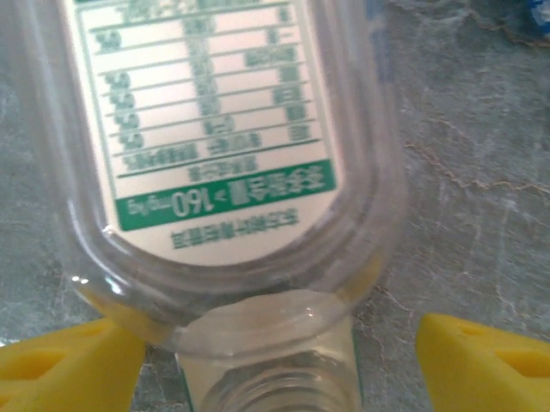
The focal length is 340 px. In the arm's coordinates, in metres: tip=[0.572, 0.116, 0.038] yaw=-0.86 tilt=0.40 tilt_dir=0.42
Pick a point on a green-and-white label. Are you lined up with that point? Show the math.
Green-and-white label: pixel (212, 132)
Spot straight below the gripper: (274, 310)
Error right in the image ≈ -0.013 m
Error up in the image ≈ 0.047 m
Image right, in the arm's axes = (cos(yaw), sin(yaw)) = (cos(-0.86), sin(-0.86)) = (0.652, -0.758)
Image up, in the arm's axes = (-sin(yaw), cos(yaw)) = (0.758, 0.652)
Move = error right · image right + error up · image up = -0.013 · (0.652, -0.758) + 0.047 · (0.758, 0.652) = (0.027, 0.040) m
New position = tip + move = (0.572, 0.116) + (0.027, 0.040) = (0.599, 0.156) m
Length of the move = √(0.027² + 0.040²) = 0.048 m
Lined up (within 0.02 m)? 0.048 ≥ 0.02, so no
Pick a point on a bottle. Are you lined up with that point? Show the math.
Bottle: pixel (218, 152)
Spot straight below the gripper: (274, 310)
Error right in the image ≈ -0.013 m
Error up in the image ≈ 0.044 m
Image right, in the arm's axes = (cos(yaw), sin(yaw)) = (cos(-0.86), sin(-0.86)) = (0.652, -0.758)
Image up, in the arm's axes = (-sin(yaw), cos(yaw)) = (0.758, 0.652)
Move = error right · image right + error up · image up = -0.013 · (0.652, -0.758) + 0.044 · (0.758, 0.652) = (0.025, 0.039) m
New position = tip + move = (0.572, 0.116) + (0.025, 0.039) = (0.597, 0.155) m
Length of the move = √(0.025² + 0.039²) = 0.046 m
Lined up (within 0.02 m)? 0.046 ≥ 0.02, so no
